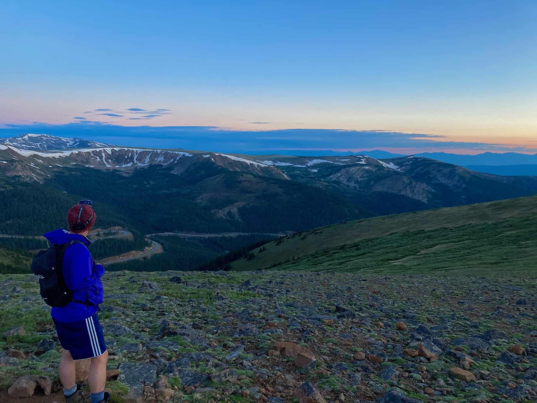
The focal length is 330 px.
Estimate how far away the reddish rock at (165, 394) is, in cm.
679.7
